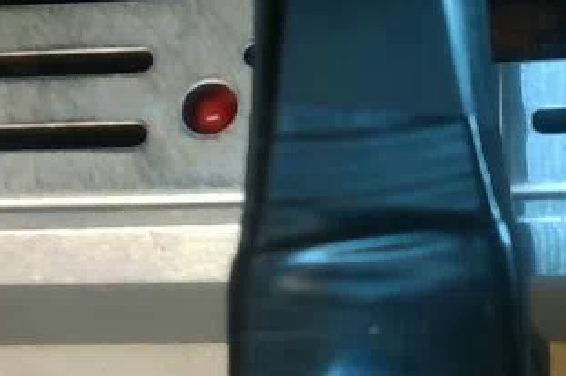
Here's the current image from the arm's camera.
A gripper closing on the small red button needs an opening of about 1.1cm.
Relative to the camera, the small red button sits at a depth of 21.2cm.
